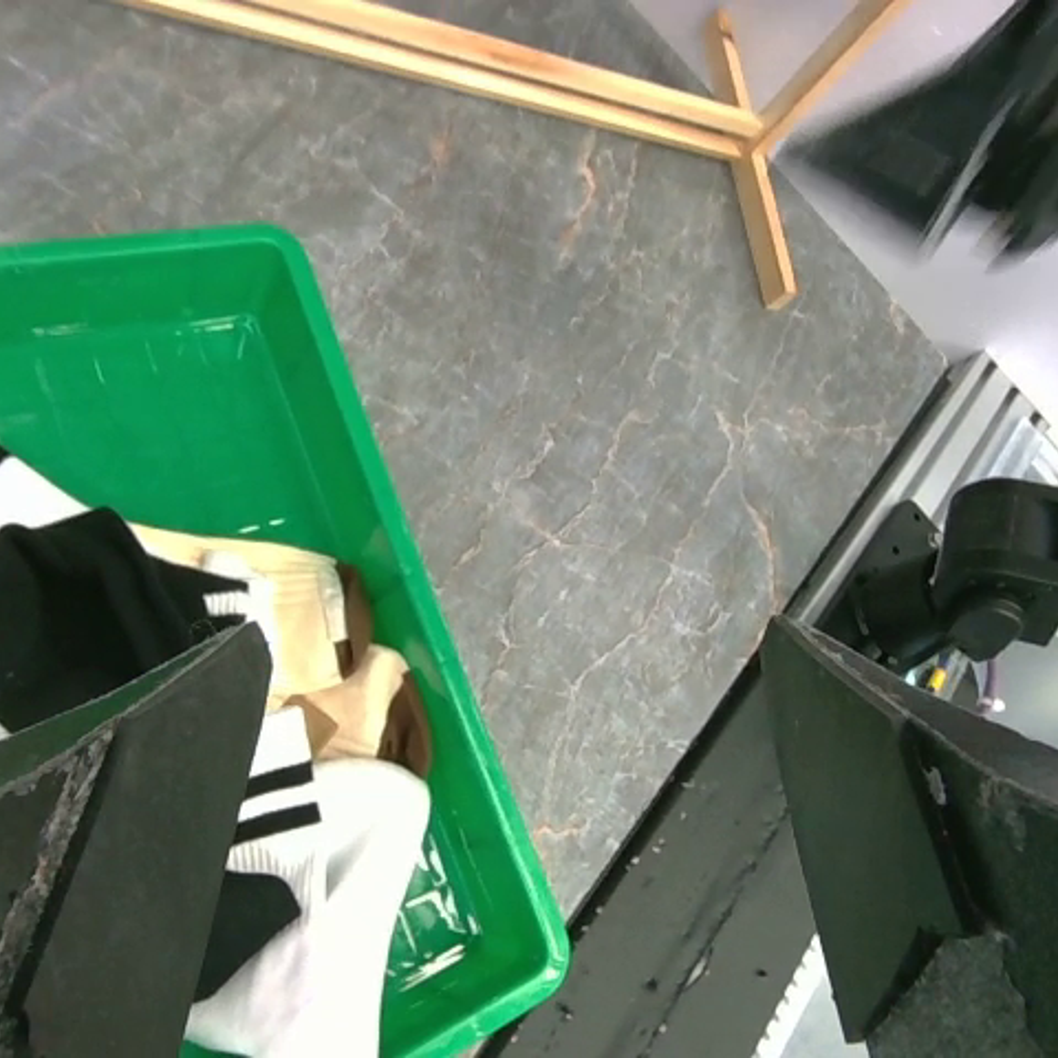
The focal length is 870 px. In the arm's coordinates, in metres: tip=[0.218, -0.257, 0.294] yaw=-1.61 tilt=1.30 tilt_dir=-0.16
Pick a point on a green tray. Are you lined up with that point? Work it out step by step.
Green tray: at (166, 373)
Going straight down, the gripper lands at: (286, 788)
Gap right in the picture ≈ -0.075 m
Gap up in the picture ≈ 0.199 m
Picture right, in the arm's axes = (cos(yaw), sin(yaw)) = (cos(-1.61), sin(-1.61)) = (-0.039, -0.999)
Picture up, in the arm's axes = (-sin(yaw), cos(yaw)) = (0.999, -0.039)
Move = gap right × picture right + gap up × picture up = -0.075 × (-0.039, -0.999) + 0.199 × (0.999, -0.039) = (0.202, 0.067) m
New position = tip + move = (0.218, -0.257) + (0.202, 0.067) = (0.420, -0.190) m
Length of the move = √(0.202² + 0.067²) = 0.213 m
Lined up (within 0.02 m)? 0.213 ≥ 0.02, so no
